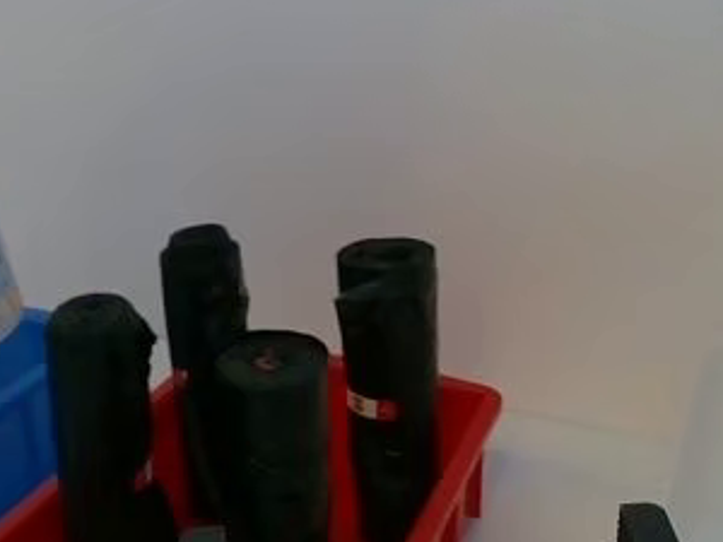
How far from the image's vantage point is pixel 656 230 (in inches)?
21.10

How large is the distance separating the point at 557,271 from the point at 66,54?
0.36 m

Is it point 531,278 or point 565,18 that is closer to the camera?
point 565,18

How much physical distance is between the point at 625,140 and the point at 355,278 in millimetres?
190

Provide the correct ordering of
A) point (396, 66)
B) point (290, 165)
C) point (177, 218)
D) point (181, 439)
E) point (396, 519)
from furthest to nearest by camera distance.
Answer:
point (177, 218), point (290, 165), point (396, 66), point (181, 439), point (396, 519)

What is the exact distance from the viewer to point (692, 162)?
0.51m

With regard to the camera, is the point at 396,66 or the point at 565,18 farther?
the point at 396,66

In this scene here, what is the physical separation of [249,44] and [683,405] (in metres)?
0.35

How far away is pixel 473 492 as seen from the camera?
503 millimetres

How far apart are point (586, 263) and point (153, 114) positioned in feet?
1.00

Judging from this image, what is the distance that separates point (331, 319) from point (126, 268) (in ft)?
0.55

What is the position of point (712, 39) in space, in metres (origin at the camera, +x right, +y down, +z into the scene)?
(0.182, -0.121, 0.483)

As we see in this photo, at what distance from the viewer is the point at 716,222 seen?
0.52 metres

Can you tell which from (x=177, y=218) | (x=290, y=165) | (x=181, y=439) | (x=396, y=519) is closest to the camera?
(x=396, y=519)

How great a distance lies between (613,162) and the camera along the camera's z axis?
53.0cm

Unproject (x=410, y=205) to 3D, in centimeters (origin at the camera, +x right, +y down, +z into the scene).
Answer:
(3.1, -4.1, 59.4)

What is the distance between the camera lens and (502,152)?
555 millimetres

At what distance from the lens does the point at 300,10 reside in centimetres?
57.1

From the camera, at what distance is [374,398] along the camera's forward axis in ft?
1.48

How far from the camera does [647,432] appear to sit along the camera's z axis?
58.8cm

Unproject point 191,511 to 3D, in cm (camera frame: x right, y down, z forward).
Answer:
(-9.1, 12.9, 51.7)

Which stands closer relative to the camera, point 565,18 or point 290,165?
point 565,18

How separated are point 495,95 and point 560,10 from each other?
0.06 metres
